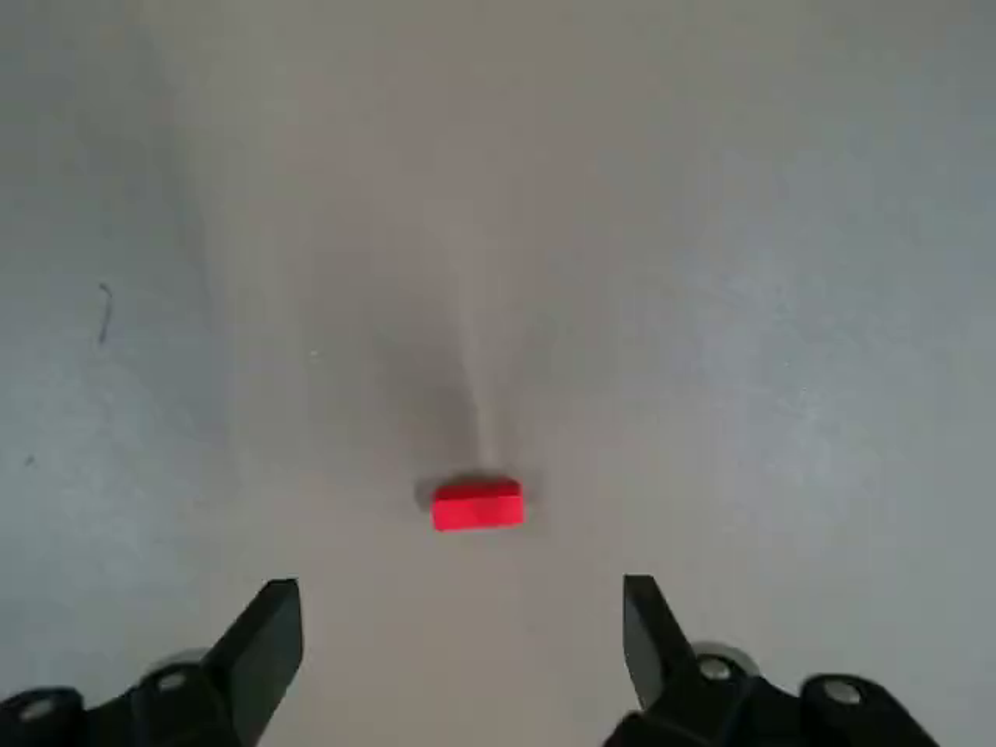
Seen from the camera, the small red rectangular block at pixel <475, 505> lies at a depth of 20.9 cm.
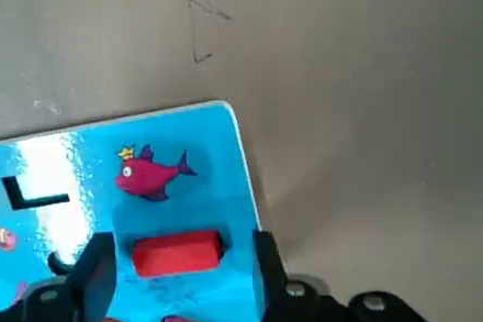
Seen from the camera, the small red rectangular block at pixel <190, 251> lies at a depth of 15.4 cm.
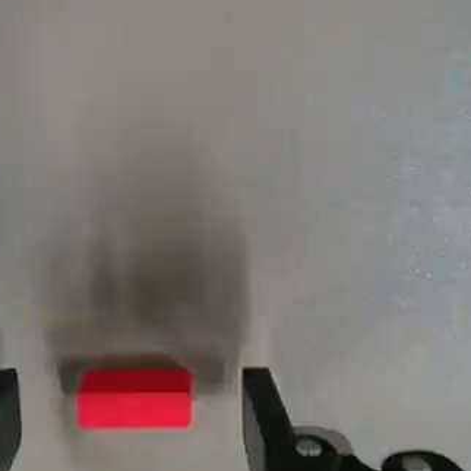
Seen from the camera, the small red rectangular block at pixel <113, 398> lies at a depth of 15.6 cm.
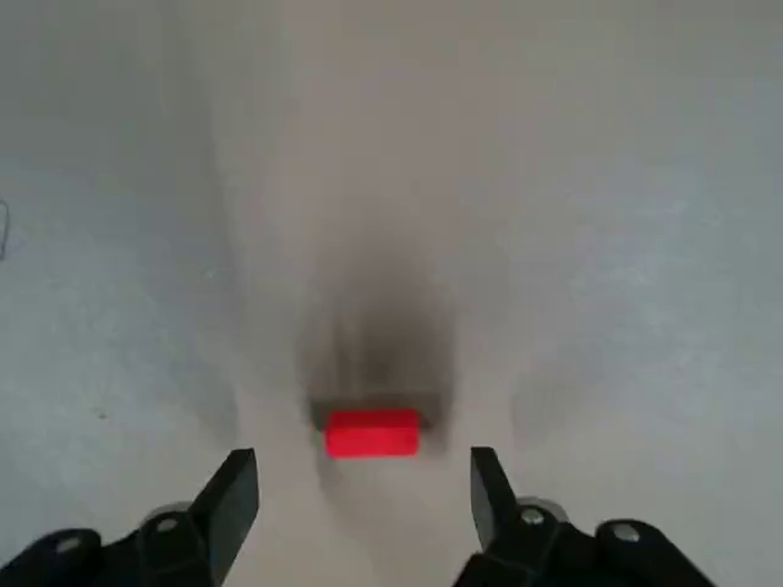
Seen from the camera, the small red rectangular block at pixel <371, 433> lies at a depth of 16.1 cm.
